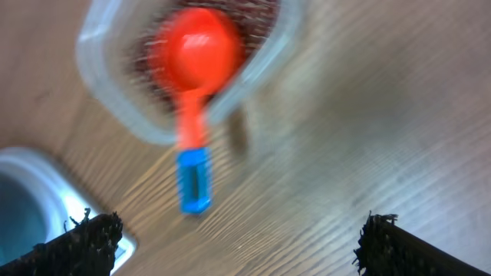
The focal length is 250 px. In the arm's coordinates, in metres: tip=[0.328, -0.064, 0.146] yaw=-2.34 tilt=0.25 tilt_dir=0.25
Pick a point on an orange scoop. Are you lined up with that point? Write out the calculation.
Orange scoop: at (195, 52)
Where the gripper would land: (279, 125)
Error right in the image ≈ -0.067 m
Error up in the image ≈ 0.066 m
Image right, in the arm's axes = (cos(yaw), sin(yaw)) = (cos(-2.34), sin(-2.34)) = (-0.696, -0.718)
Image up, in the arm's axes = (-sin(yaw), cos(yaw)) = (0.718, -0.696)
Move = error right * image right + error up * image up = -0.067 * (-0.696, -0.718) + 0.066 * (0.718, -0.696) = (0.094, 0.002) m
Target = tip + move = (0.328, -0.064) + (0.094, 0.002) = (0.422, -0.062) m
Distance to move = sqrt(0.094^2 + 0.002^2) = 0.094 m
Lined up (within 0.02 m)? 0.094 >= 0.02, so no
